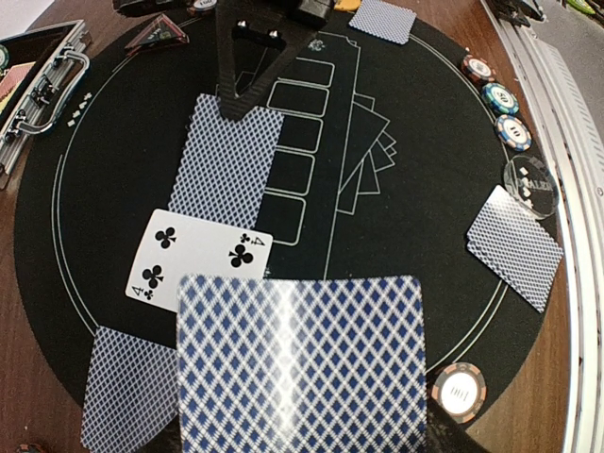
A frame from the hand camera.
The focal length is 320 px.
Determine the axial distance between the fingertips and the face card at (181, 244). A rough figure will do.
Around 4 in forward.

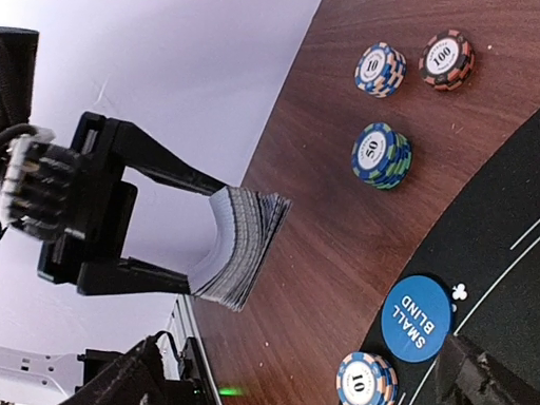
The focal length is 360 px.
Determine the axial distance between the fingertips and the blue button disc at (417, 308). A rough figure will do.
Around 3 in forward.

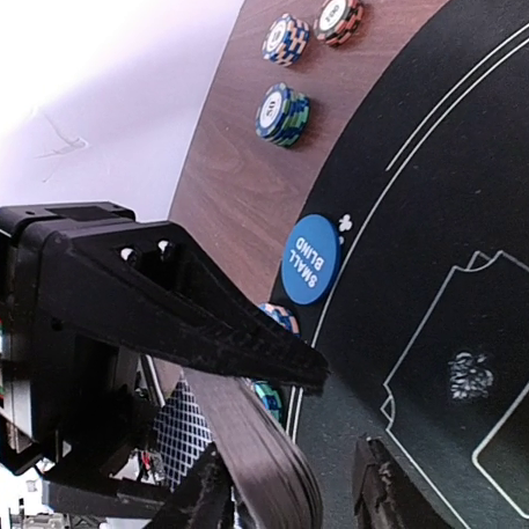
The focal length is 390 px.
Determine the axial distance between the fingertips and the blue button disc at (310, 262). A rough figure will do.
Around 5 in forward.

